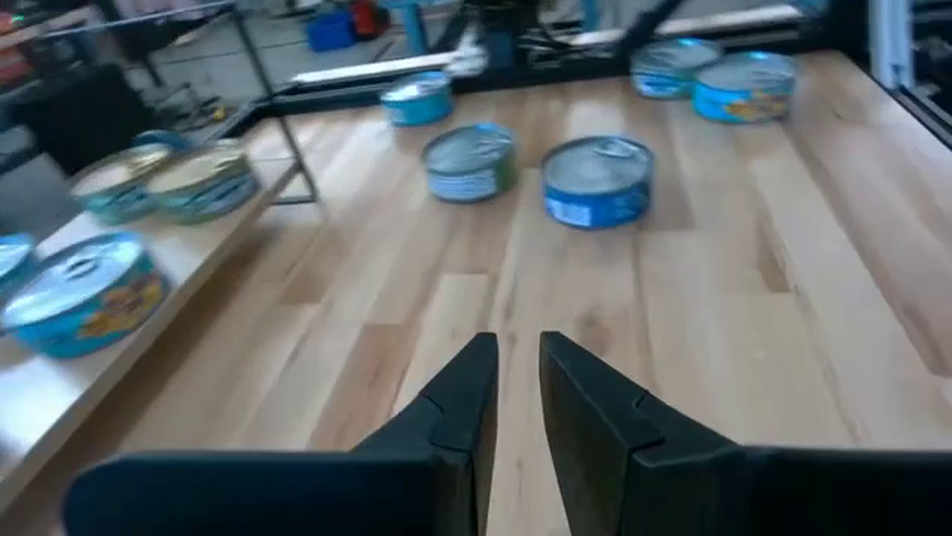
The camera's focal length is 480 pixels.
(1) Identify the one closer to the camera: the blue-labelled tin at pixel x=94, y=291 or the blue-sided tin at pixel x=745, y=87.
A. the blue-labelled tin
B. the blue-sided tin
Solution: A
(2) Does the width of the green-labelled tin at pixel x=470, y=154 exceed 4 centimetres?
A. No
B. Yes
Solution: B
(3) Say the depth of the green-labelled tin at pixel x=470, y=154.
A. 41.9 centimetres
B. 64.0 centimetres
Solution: A
